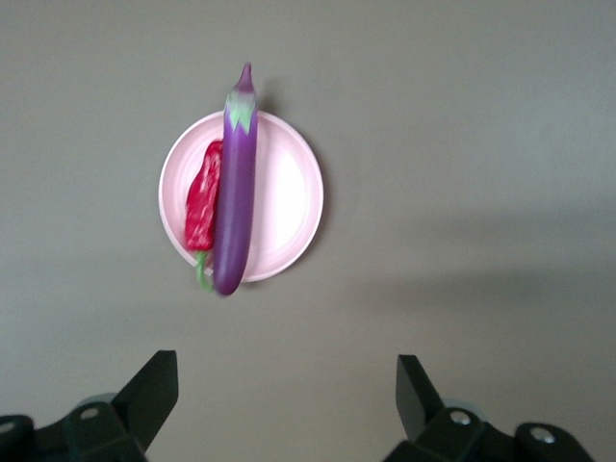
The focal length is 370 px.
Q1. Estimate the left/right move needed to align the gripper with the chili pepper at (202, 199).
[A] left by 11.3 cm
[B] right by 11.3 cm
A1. [A] left by 11.3 cm

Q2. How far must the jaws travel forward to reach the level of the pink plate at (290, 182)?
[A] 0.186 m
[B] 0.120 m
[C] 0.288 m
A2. [C] 0.288 m

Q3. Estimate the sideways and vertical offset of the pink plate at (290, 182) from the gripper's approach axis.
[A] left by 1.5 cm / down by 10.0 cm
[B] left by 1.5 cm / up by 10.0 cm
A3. [B] left by 1.5 cm / up by 10.0 cm

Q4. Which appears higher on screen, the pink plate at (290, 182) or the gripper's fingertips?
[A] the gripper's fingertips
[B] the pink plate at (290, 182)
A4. [B] the pink plate at (290, 182)

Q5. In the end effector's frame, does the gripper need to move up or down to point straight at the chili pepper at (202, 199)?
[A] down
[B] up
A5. [B] up

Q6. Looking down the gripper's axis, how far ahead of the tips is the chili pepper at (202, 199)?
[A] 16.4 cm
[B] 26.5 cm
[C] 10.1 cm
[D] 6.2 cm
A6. [B] 26.5 cm

